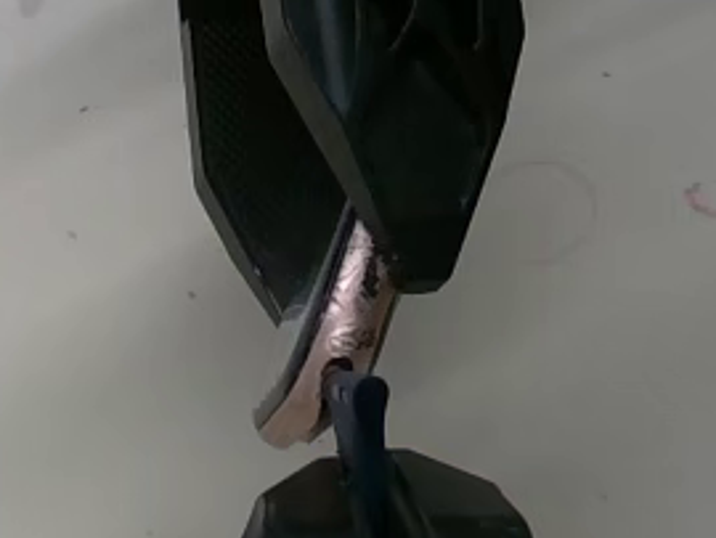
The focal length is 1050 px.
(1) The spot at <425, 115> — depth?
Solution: approx. 0.106 metres
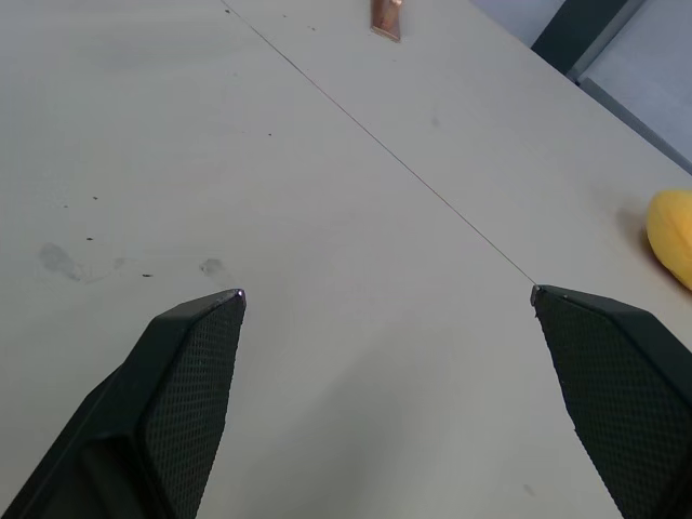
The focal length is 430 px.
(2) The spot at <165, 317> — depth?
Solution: approx. 0.077 metres
